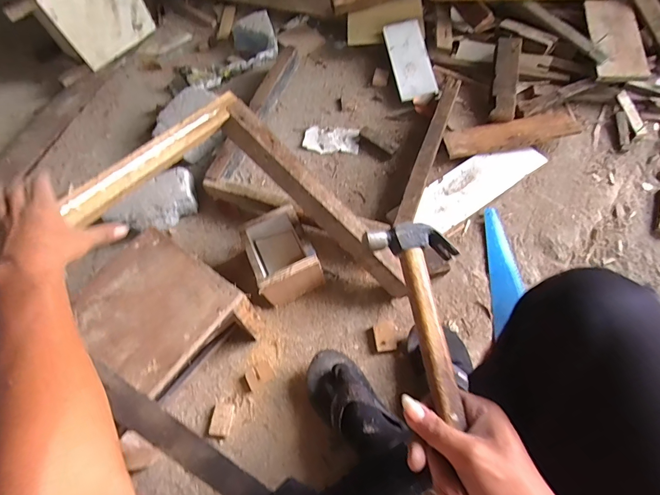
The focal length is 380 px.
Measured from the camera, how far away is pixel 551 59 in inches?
39.05

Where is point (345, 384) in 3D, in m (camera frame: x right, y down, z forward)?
(0.027, 0.238, 0.652)

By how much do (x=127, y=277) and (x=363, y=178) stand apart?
568 millimetres

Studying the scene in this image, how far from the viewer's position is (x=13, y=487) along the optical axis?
215mm

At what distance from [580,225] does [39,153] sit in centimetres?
138.4

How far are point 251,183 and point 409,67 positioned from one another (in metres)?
0.544

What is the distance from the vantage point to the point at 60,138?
1.054 metres

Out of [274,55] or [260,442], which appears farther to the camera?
[274,55]

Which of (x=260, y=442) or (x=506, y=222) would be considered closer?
(x=260, y=442)

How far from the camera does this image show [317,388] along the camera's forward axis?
2.254ft

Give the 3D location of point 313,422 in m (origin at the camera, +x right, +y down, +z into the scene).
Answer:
(-0.031, 0.328, 0.708)

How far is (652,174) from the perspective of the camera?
929mm

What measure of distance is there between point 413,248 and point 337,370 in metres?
0.371

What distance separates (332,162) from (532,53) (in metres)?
0.619

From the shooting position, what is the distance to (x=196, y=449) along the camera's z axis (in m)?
0.503

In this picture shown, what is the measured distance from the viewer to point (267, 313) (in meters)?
0.802

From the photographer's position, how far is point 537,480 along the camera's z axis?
0.292 meters

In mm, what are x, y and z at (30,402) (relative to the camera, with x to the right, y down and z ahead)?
(-202, 105, 254)

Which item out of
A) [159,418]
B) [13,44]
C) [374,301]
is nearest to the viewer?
[159,418]

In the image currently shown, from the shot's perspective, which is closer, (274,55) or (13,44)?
(274,55)

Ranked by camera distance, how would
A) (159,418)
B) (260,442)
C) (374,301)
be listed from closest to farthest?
(159,418) < (260,442) < (374,301)

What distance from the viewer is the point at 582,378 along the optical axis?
38.7cm

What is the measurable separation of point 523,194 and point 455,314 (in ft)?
1.157
